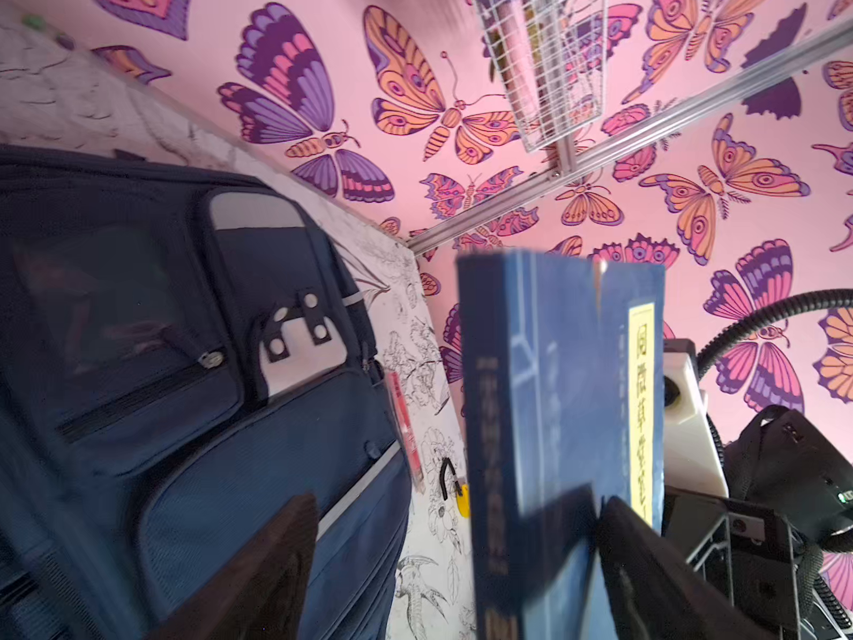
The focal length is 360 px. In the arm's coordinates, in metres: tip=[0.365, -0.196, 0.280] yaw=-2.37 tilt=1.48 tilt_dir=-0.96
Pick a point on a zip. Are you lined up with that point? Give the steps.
Zip: pixel (88, 424)
Where the gripper would land if it went straight down: (452, 519)
Error right in the picture ≈ -0.036 m
Error up in the picture ≈ 0.082 m
Picture right, in the arm's axes = (cos(yaw), sin(yaw)) = (cos(-2.37), sin(-2.37)) = (-0.717, -0.697)
Picture up, in the arm's axes = (-sin(yaw), cos(yaw)) = (0.697, -0.717)
Move = error right * picture right + error up * picture up = -0.036 * (-0.717, -0.697) + 0.082 * (0.697, -0.717) = (0.083, -0.034) m
New position = tip + move = (0.365, -0.196) + (0.083, -0.034) = (0.448, -0.230) m
Distance to move = sqrt(0.083^2 + (-0.034)^2) = 0.090 m
Lined up (within 0.02 m)? 0.090 >= 0.02, so no
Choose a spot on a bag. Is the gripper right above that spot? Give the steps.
Bag: pixel (173, 393)
Where the gripper would land if it went straight down: (452, 519)
Error right in the picture ≈ -0.011 m
Error up in the picture ≈ 0.121 m
Picture right, in the arm's axes = (cos(yaw), sin(yaw)) = (cos(-2.37), sin(-2.37)) = (-0.717, -0.697)
Picture up, in the arm's axes = (-sin(yaw), cos(yaw)) = (0.697, -0.717)
Move = error right * picture right + error up * picture up = -0.011 * (-0.717, -0.697) + 0.121 * (0.697, -0.717) = (0.092, -0.079) m
New position = tip + move = (0.365, -0.196) + (0.092, -0.079) = (0.457, -0.275) m
Distance to move = sqrt(0.092^2 + (-0.079)^2) = 0.121 m
Lined up (within 0.02 m)? 0.121 >= 0.02, so no
